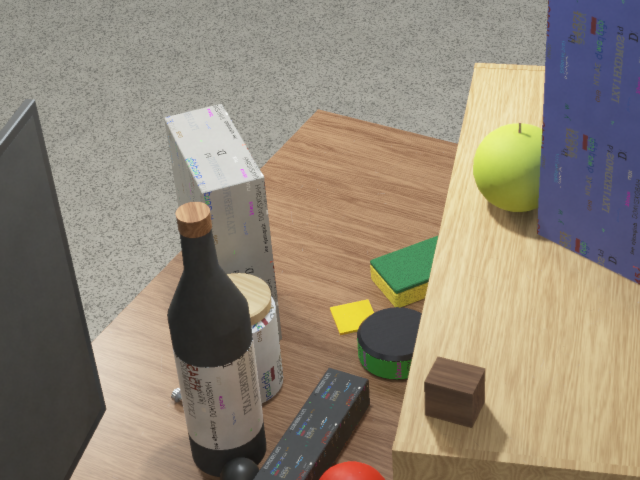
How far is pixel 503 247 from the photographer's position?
1.055 meters

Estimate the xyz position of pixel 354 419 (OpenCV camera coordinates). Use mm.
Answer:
(35, 182, 1341)

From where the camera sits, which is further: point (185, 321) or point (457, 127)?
point (457, 127)

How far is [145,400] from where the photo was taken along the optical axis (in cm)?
140.1

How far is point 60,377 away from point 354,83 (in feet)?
7.769

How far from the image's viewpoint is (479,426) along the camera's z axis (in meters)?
0.904

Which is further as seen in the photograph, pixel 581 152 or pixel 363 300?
pixel 363 300

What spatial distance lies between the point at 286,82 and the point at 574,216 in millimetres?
2427

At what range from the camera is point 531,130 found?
3.489ft

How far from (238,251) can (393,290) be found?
0.203 m

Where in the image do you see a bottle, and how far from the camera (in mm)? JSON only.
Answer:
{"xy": [214, 352], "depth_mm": 1205}

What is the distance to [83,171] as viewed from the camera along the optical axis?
10.312 ft

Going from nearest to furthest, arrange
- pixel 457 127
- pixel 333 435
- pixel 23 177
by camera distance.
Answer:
pixel 23 177
pixel 333 435
pixel 457 127

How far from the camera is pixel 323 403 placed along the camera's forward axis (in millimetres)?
1328

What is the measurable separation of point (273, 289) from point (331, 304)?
0.110 metres

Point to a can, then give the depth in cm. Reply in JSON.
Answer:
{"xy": [388, 342], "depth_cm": 139.6}

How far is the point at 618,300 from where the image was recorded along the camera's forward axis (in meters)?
0.997

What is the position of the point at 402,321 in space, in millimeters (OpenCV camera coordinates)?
(89, 88, 1421)

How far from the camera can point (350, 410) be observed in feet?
4.342
